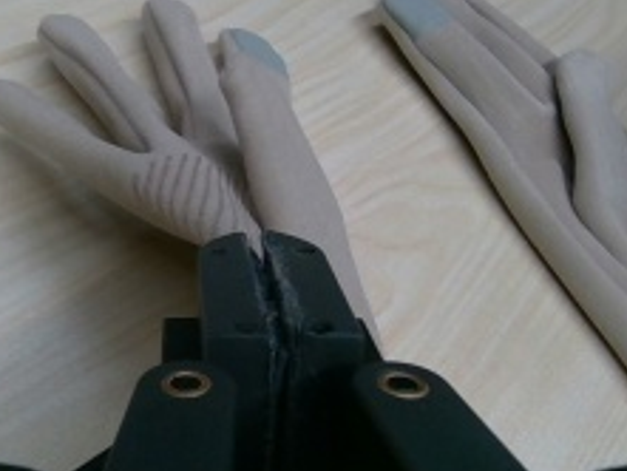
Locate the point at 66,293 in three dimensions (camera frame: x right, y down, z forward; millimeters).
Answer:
(-65, 15, 155)

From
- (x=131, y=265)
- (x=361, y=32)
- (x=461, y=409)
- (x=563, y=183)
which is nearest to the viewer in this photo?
(x=461, y=409)

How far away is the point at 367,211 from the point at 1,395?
0.13m

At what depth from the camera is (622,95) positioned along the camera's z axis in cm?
32.9

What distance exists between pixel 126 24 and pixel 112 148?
85mm

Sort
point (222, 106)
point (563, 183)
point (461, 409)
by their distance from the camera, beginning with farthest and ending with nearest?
point (563, 183) > point (222, 106) > point (461, 409)

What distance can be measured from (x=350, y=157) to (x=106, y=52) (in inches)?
3.64

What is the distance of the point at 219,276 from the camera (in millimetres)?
93

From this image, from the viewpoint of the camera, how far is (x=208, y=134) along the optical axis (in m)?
0.19

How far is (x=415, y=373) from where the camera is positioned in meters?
0.08

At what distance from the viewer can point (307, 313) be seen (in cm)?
8.6

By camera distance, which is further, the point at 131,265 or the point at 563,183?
the point at 563,183

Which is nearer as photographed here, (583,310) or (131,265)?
(131,265)

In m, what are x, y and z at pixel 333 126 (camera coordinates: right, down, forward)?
(0.006, -0.040, 0.234)

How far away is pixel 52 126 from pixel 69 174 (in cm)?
2.2

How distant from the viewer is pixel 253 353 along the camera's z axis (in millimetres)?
79

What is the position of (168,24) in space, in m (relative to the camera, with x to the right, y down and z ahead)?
(-0.050, -0.073, 0.209)

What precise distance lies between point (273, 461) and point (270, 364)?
0.01 metres

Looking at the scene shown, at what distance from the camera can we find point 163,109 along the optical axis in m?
0.20

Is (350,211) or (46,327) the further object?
(350,211)

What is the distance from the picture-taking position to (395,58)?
0.27 m

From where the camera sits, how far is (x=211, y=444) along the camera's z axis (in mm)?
61

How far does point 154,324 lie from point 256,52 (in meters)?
0.11
